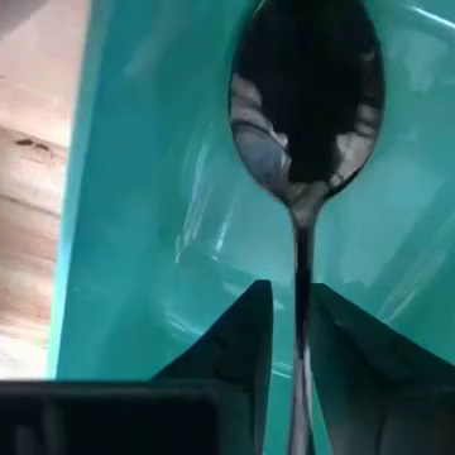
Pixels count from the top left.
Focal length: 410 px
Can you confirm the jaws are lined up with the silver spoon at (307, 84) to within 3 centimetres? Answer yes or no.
No.
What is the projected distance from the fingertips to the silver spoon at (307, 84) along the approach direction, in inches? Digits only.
0.2
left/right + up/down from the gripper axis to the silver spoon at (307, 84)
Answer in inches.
0.1 to the right; 2.1 up
